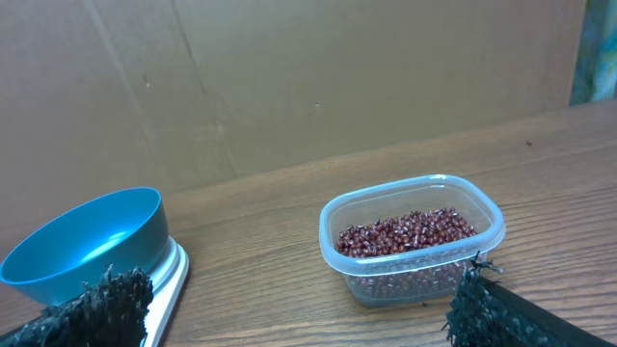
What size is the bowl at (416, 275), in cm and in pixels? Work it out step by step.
True size ~ 15.1 cm
Edges: (325, 259), (503, 219)
Size in the image = sqrt((503 - 325)**2 + (259 - 219)**2) = 182 px
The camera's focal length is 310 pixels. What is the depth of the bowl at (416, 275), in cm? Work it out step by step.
Depth = focal length * true size / size in the image = 310 * 15.1 / 182 = 25.7 cm
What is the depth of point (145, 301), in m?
0.092
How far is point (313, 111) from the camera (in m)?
0.591
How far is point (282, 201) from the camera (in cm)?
51.9
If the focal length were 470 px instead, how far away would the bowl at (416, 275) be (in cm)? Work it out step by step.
Depth = focal length * true size / size in the image = 470 * 15.1 / 182 = 39.0 cm
